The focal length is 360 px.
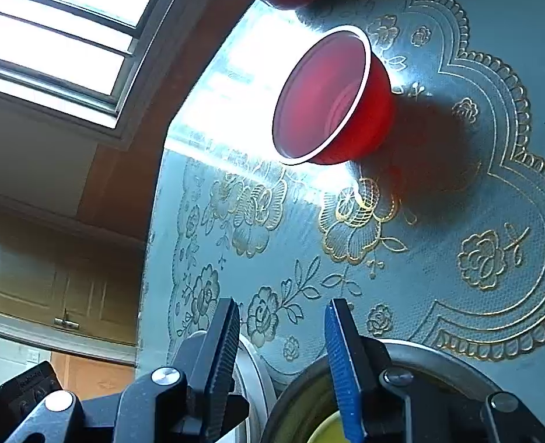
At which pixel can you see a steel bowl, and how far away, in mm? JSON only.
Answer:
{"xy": [453, 366], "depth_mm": 112}

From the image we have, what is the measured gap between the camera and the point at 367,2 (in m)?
0.32

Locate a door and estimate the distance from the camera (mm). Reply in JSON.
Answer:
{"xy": [27, 267], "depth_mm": 2385}

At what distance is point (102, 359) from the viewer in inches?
93.59

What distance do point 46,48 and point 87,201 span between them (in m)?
1.27

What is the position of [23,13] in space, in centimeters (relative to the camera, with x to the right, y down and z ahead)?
(-121.8, -99.5, 120.3)

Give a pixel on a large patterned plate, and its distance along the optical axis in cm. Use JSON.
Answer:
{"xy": [257, 389], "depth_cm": 24.5}

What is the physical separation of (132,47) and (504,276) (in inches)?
70.72

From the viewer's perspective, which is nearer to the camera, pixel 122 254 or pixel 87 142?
pixel 87 142

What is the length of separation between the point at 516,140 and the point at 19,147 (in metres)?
2.56

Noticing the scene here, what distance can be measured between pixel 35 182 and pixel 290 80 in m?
2.64

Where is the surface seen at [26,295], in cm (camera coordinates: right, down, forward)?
(-192.8, 59.1, 229.0)

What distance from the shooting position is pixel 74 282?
2.57m

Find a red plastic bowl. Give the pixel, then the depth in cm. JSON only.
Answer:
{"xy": [333, 97], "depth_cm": 30.1}

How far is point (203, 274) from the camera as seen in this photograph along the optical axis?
1.573ft

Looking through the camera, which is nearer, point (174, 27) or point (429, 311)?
point (429, 311)

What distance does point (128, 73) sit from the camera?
1.64 m

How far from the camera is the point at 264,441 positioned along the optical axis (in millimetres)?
186

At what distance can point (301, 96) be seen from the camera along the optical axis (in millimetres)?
299

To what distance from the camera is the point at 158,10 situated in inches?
51.47

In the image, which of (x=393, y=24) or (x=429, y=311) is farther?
(x=393, y=24)
